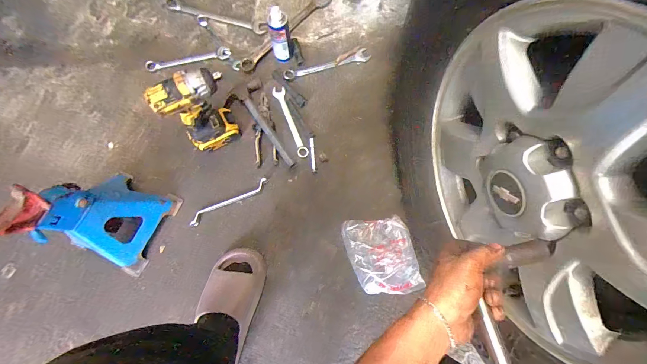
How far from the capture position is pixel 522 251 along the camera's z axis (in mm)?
344

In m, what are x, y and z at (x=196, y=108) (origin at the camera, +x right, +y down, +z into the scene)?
(-0.263, -0.152, 0.604)

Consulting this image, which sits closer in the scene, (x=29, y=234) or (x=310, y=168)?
(x=29, y=234)

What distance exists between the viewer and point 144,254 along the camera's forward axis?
2.234 ft

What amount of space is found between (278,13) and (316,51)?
17.0 cm

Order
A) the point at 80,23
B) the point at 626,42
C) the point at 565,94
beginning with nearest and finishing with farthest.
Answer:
1. the point at 626,42
2. the point at 565,94
3. the point at 80,23

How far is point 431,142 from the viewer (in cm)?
57.1

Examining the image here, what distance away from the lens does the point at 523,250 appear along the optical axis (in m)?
0.345

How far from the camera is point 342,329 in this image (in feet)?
2.132

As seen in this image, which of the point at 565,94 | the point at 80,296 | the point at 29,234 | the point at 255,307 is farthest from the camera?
the point at 80,296

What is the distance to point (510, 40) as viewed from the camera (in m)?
0.344

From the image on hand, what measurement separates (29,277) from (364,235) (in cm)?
78.6

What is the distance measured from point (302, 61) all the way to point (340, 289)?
2.025 ft

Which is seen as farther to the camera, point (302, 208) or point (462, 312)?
point (302, 208)

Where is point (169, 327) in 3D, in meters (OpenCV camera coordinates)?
(-0.205, 0.193, 0.387)

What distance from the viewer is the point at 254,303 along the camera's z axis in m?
0.653

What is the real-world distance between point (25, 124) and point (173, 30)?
18.19 inches

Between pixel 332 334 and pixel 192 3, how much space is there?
3.301ft

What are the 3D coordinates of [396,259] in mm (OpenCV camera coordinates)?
(171, 182, 680)

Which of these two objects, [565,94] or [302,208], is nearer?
[565,94]

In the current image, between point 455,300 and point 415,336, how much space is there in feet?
0.179

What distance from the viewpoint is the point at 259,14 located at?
2.887 feet

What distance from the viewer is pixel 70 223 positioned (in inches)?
21.55
